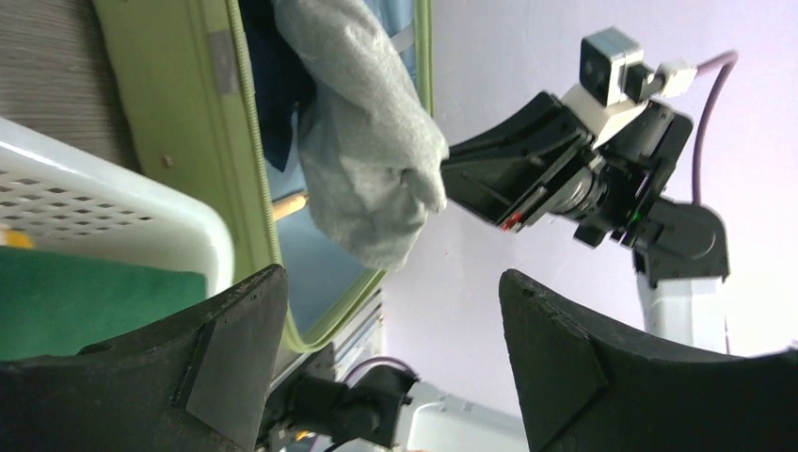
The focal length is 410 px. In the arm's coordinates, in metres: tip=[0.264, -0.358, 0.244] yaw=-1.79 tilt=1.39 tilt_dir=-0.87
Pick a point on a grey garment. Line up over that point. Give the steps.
Grey garment: at (370, 137)
Going straight down, the gripper lands at: (141, 269)
Gap right in the picture ≈ 0.113 m
Gap up in the picture ≈ 0.082 m
Picture right, in the arm's axes = (cos(yaw), sin(yaw)) = (cos(-1.79), sin(-1.79)) = (-0.217, -0.976)
Picture up, in the arm's axes = (-sin(yaw), cos(yaw)) = (0.976, -0.217)
Move = gap right * picture right + gap up * picture up = 0.113 * (-0.217, -0.976) + 0.082 * (0.976, -0.217) = (0.056, -0.128) m
Goal = tip + move = (0.264, -0.358) + (0.056, -0.128) = (0.320, -0.486) m
Distance to move = sqrt(0.056^2 + (-0.128)^2) = 0.140 m
Lined up already (within 0.02 m)? 0.140 >= 0.02, so no
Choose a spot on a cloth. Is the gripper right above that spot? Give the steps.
Cloth: at (283, 82)
Going straight down, the gripper lands at: (141, 269)
Gap right in the picture ≈ 0.164 m
Gap up in the picture ≈ 0.150 m
Picture right, in the arm's axes = (cos(yaw), sin(yaw)) = (cos(-1.79), sin(-1.79)) = (-0.217, -0.976)
Picture up, in the arm's axes = (-sin(yaw), cos(yaw)) = (0.976, -0.217)
Move = gap right * picture right + gap up * picture up = 0.164 * (-0.217, -0.976) + 0.150 * (0.976, -0.217) = (0.111, -0.193) m
Goal = tip + move = (0.264, -0.358) + (0.111, -0.193) = (0.375, -0.551) m
Distance to move = sqrt(0.111^2 + (-0.193)^2) = 0.223 m
Lined up (within 0.02 m)? 0.223 >= 0.02, so no
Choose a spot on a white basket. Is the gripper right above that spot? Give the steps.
White basket: at (98, 212)
Going straight down, the gripper lands at: (141, 269)
Gap right in the picture ≈ -0.005 m
Gap up in the picture ≈ 0.026 m
Picture right, in the arm's axes = (cos(yaw), sin(yaw)) = (cos(-1.79), sin(-1.79)) = (-0.217, -0.976)
Picture up, in the arm's axes = (-sin(yaw), cos(yaw)) = (0.976, -0.217)
Move = gap right * picture right + gap up * picture up = -0.005 * (-0.217, -0.976) + 0.026 * (0.976, -0.217) = (0.026, -0.001) m
Goal = tip + move = (0.264, -0.358) + (0.026, -0.001) = (0.290, -0.359) m
Distance to move = sqrt(0.026^2 + (-0.001)^2) = 0.026 m
Lined up (within 0.02 m)? 0.026 >= 0.02, so no
